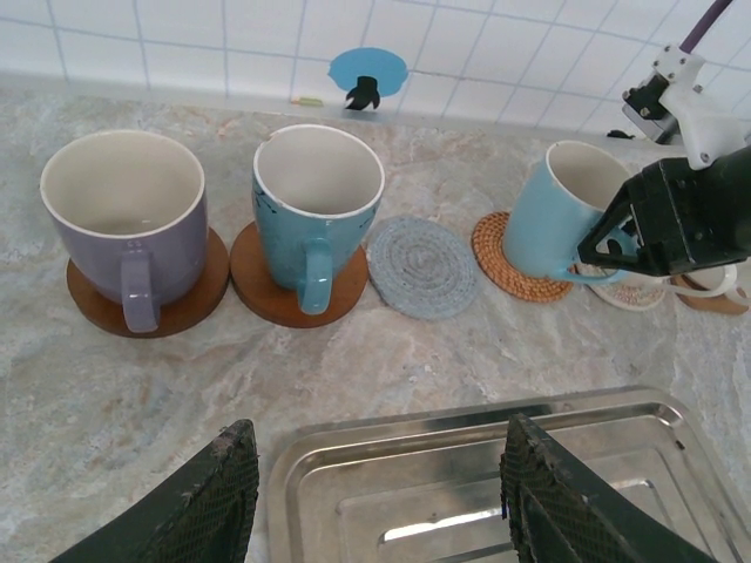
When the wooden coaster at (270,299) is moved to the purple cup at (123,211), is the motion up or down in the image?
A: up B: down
A
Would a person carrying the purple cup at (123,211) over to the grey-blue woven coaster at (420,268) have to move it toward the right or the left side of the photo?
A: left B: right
B
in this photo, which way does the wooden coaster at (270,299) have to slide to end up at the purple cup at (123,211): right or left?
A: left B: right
A
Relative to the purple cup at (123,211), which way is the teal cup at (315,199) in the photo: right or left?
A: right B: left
A
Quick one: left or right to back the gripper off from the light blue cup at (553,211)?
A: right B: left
B
